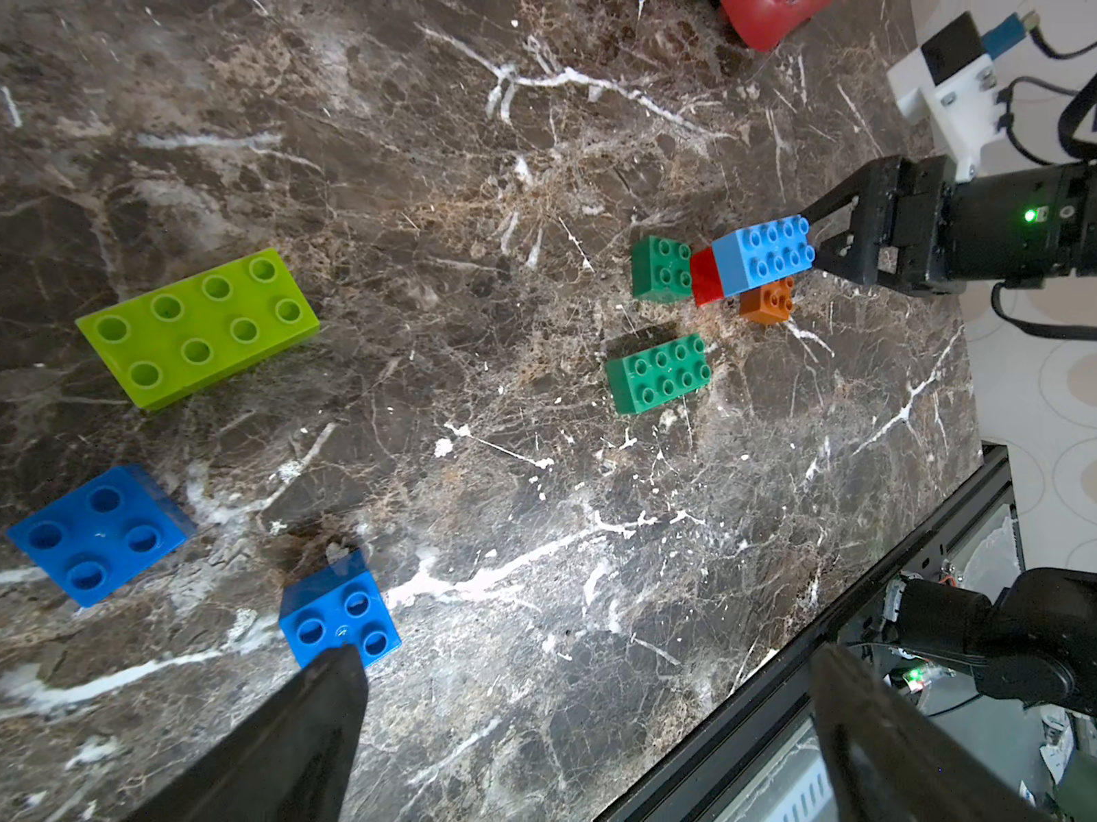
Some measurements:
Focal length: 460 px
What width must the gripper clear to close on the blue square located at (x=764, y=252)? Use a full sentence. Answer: Measured across, the blue square located at (x=764, y=252) comes to 3.2 centimetres.
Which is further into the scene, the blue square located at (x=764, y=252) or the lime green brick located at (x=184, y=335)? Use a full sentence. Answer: Of the blue square located at (x=764, y=252) and the lime green brick located at (x=184, y=335), the one sitting further away is the blue square.
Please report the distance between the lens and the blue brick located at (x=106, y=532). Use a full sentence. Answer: The distance from the camera to the blue brick located at (x=106, y=532) is 15.1 centimetres.
